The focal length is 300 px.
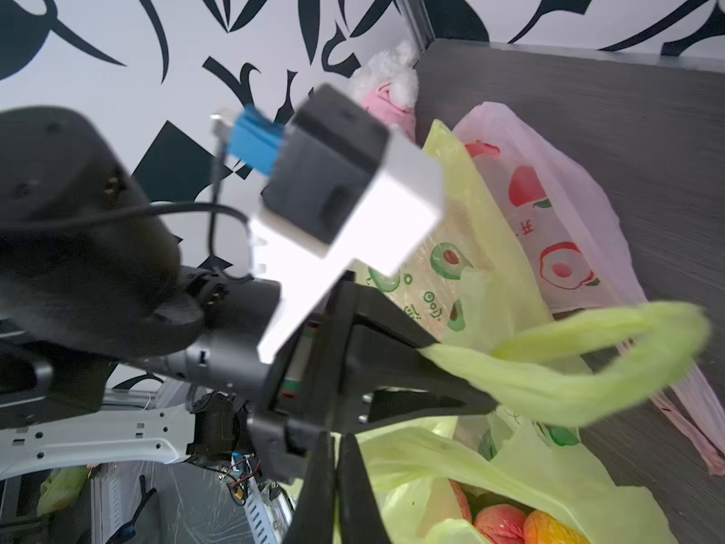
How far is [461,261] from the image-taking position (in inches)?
15.31

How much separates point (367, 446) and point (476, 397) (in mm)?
76

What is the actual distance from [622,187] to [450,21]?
17.60 inches

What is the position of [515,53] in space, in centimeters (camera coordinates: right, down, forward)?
(25.2, -33.8, 52.4)

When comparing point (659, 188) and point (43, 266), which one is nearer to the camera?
point (43, 266)

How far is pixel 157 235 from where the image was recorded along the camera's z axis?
118 mm

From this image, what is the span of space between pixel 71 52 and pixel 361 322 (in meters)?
0.550

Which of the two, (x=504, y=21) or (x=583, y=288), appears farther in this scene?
(x=504, y=21)

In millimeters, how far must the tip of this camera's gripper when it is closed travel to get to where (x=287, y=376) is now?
37

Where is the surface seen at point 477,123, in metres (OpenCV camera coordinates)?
(0.155, -0.189, 0.426)

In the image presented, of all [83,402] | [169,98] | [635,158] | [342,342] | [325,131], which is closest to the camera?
[325,131]

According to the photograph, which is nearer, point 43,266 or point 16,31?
point 43,266

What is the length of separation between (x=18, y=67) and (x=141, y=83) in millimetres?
133

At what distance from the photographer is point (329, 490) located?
6.9cm

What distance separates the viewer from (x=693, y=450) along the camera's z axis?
0.280 metres

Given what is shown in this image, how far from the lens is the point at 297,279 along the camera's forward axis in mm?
94

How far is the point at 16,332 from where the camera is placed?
0.123m

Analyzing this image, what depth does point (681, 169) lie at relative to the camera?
356 mm

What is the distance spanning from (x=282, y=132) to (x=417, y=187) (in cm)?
3.9

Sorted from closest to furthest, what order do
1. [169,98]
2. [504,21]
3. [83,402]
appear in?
1. [83,402]
2. [169,98]
3. [504,21]

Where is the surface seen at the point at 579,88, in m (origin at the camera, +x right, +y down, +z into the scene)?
(0.302, -0.239, 0.447)

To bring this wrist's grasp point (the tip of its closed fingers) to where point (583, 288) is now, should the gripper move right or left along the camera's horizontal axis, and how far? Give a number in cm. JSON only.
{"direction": "right", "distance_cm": 23.4}

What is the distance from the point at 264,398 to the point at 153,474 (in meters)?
0.768

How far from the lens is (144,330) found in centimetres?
12.1

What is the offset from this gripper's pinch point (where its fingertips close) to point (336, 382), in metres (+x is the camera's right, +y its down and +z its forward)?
(-0.006, -0.011, 0.024)

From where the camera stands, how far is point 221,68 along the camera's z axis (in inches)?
19.84

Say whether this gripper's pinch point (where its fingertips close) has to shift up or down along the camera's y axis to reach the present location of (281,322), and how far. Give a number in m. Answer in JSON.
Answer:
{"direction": "up", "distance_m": 0.034}
